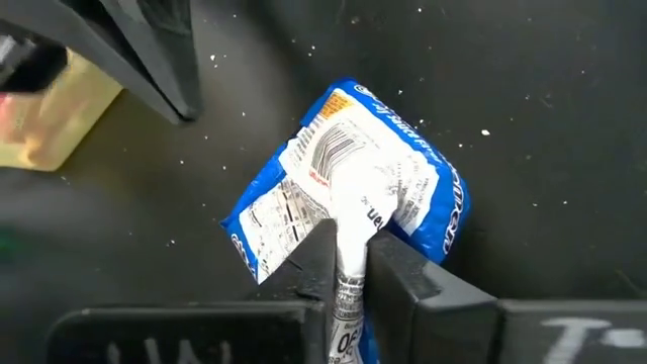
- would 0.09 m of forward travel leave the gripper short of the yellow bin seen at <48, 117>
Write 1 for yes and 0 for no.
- 1
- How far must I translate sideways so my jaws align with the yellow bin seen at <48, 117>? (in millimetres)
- 250 mm left, more or less.
